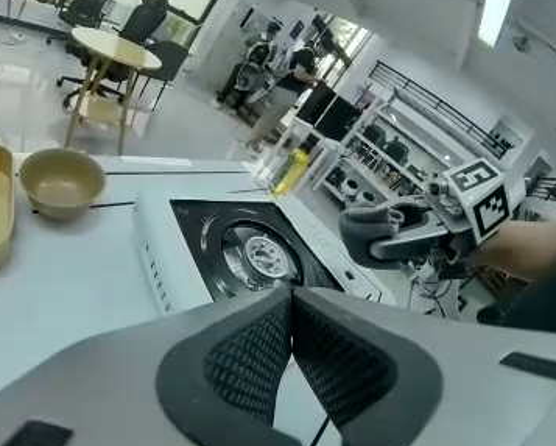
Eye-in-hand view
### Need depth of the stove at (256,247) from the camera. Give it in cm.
Roughly 34.6 centimeters.

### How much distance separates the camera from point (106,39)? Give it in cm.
Roughly 103.1 centimeters.

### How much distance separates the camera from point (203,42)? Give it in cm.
Roughly 353.7 centimeters.

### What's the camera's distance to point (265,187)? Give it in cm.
Roughly 68.7 centimeters.

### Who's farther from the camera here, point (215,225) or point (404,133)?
Point (404,133).

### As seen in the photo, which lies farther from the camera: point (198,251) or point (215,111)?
Point (215,111).

